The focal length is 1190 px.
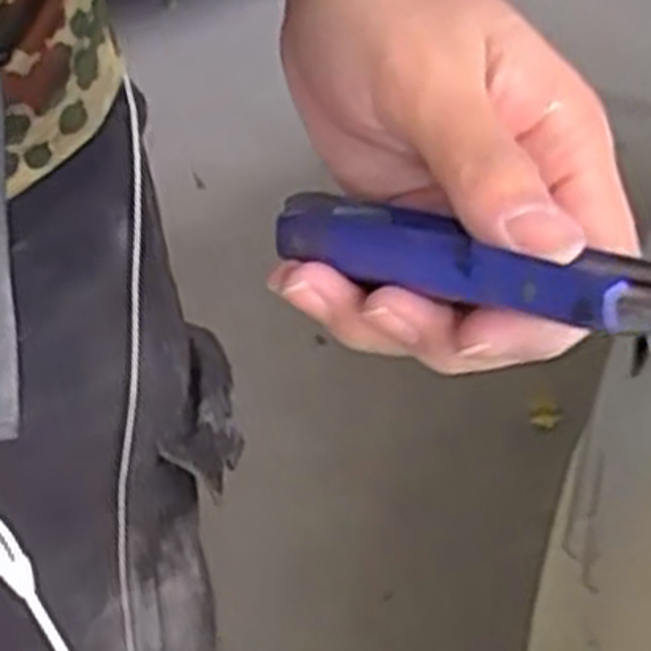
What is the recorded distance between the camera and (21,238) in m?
0.548

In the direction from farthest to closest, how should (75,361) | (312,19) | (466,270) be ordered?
(75,361), (312,19), (466,270)

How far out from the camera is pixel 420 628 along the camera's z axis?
1.363 m

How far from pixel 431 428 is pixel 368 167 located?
126.8 centimetres

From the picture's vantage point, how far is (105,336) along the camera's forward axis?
1.954 ft

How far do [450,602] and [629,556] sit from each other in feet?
3.190

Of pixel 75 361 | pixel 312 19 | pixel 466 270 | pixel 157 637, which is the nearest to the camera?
pixel 466 270

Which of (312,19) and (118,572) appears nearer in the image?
(312,19)

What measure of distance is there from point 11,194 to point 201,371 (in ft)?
0.657

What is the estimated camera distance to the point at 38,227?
0.553 m

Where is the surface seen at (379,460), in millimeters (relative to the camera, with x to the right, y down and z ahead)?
(66, 169, 1525)

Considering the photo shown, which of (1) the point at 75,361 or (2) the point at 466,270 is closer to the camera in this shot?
(2) the point at 466,270

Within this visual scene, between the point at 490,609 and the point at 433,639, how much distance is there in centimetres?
8.4

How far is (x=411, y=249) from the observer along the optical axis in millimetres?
292

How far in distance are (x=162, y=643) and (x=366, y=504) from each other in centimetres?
77.3

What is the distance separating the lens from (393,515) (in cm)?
147.2

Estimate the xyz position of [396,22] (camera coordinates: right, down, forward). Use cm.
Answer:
(1.7, -7.4, 29.1)

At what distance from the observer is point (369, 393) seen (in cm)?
158.6

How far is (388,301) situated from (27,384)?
1.079 feet

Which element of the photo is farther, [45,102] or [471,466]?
[471,466]

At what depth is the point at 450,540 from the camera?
1466mm

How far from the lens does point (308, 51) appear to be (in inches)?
12.31

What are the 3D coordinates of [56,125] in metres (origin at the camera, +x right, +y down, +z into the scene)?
(-0.125, -0.093, 0.540)
